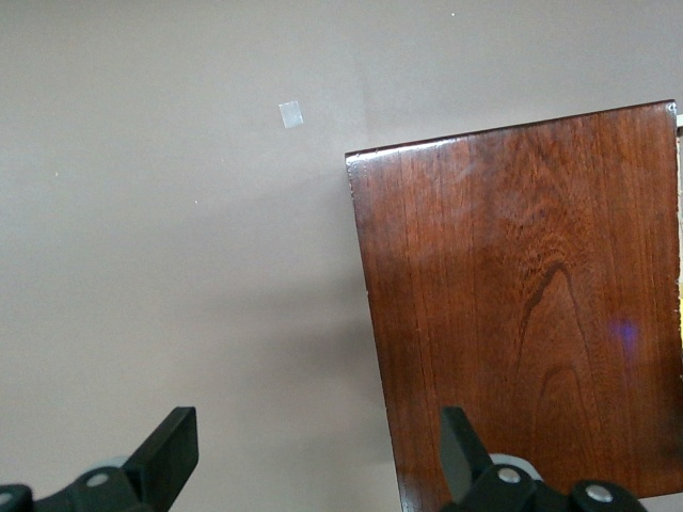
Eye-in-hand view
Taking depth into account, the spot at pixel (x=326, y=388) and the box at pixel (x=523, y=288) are 0.325 metres apart.
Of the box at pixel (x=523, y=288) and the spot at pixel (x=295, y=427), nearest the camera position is the box at pixel (x=523, y=288).
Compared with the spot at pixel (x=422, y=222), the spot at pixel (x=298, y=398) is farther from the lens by 0.243 metres.
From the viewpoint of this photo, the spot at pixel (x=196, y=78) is 0.499 metres away.
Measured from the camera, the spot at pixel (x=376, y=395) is 0.565 metres away.
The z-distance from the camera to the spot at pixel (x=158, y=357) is 0.560 metres.
